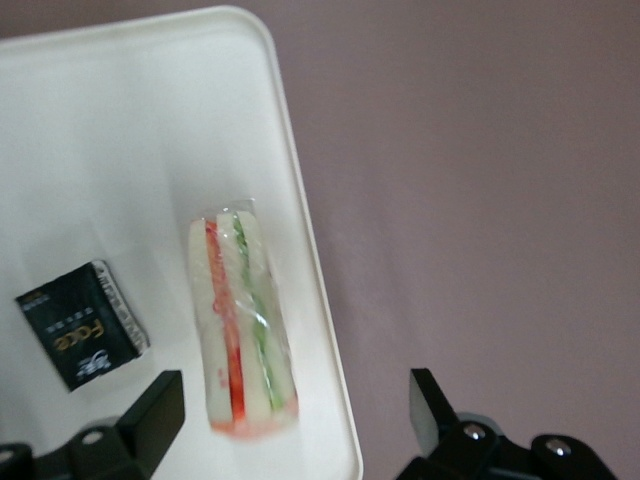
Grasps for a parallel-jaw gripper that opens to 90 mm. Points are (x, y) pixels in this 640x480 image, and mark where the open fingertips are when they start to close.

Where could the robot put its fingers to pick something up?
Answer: [[45, 371], [163, 316]]

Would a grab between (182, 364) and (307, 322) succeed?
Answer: Yes

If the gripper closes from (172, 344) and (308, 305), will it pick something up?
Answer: Yes

